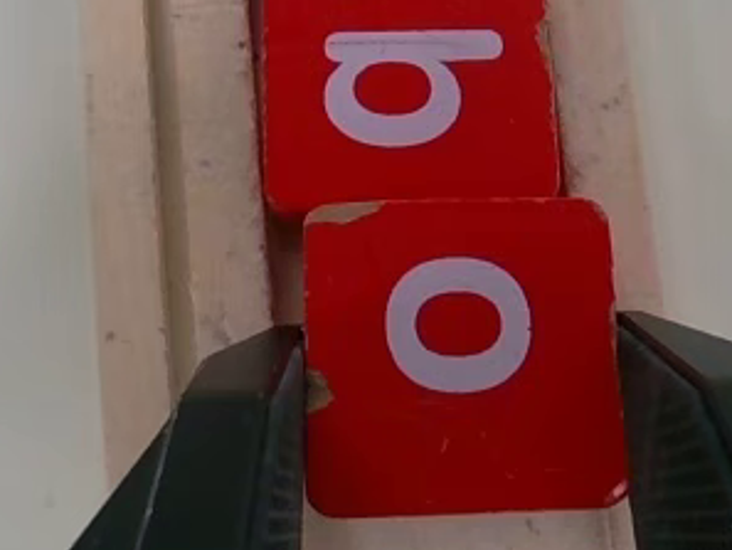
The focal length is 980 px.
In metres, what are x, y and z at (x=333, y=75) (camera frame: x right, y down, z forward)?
(-0.003, -0.022, 0.105)

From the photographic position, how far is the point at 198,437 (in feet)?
0.240

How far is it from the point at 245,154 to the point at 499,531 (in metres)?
0.049

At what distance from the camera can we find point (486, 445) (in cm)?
9.4

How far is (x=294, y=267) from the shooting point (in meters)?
0.108

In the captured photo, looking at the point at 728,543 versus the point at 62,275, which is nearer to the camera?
the point at 728,543

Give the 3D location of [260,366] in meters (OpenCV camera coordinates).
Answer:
(-0.009, 0.008, 0.086)

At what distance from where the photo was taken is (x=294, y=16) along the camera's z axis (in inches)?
4.18

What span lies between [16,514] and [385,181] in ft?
0.202

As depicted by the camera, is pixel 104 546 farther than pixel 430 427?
No

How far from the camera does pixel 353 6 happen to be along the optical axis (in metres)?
0.106

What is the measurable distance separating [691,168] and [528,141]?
2.9cm

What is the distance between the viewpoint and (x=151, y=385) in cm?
10.6

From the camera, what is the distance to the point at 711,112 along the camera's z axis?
122mm

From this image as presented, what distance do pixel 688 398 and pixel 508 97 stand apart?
0.042 meters

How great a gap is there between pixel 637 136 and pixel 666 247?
14 millimetres

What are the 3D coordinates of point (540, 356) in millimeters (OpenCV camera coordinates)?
(17, 8, 96)

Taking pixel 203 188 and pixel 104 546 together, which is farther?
pixel 203 188

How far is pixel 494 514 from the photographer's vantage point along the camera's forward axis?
10.3cm

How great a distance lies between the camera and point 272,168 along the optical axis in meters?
0.104
